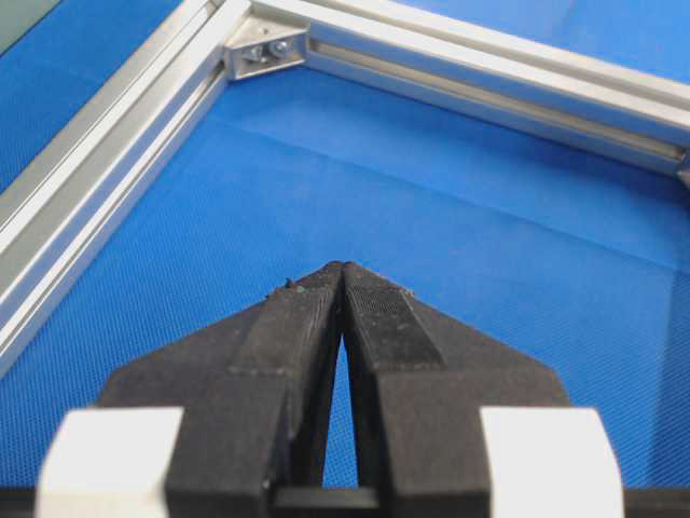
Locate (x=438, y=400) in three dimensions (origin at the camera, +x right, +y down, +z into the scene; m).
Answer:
(0.011, 0.015, 0.070)

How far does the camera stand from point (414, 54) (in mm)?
303

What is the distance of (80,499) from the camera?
0.198 ft

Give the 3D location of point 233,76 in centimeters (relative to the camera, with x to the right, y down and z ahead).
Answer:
(-4.6, -8.2, 31.7)

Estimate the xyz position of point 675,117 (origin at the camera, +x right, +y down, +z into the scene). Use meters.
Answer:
(0.139, -0.056, 0.277)

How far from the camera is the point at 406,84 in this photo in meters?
0.314

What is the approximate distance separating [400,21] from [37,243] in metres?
0.185

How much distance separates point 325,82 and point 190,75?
6.6cm

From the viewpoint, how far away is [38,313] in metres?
0.237

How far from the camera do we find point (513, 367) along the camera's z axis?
3.01 inches

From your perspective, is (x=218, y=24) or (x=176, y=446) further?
(x=218, y=24)

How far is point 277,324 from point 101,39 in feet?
0.938

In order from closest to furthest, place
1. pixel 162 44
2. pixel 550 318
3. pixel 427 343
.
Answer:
pixel 427 343, pixel 550 318, pixel 162 44

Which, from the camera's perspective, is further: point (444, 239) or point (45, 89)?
point (45, 89)

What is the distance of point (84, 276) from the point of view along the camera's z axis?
254mm

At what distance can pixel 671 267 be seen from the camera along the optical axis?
0.269 meters

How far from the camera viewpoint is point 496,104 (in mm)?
304

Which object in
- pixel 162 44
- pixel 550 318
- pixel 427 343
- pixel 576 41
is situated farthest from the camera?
pixel 576 41

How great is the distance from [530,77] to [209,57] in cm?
13.9

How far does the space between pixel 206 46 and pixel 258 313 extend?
228 millimetres

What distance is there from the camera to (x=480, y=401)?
0.070m

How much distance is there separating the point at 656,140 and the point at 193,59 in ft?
0.663
